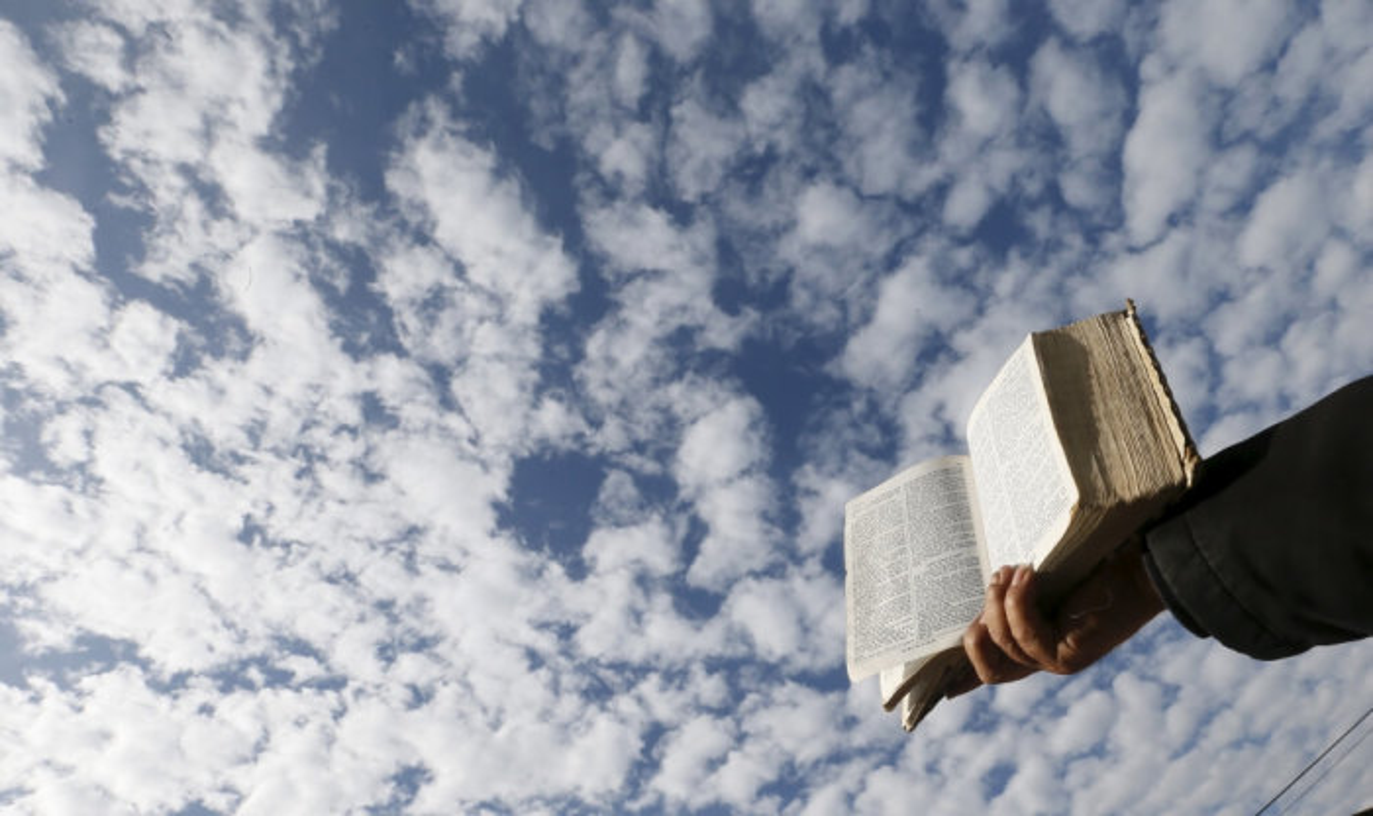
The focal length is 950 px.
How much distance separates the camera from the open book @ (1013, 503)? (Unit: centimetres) 51.1
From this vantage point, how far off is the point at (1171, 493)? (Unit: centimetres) 41.2
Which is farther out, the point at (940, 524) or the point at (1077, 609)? point at (940, 524)
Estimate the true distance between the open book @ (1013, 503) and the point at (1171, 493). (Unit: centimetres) 10.6
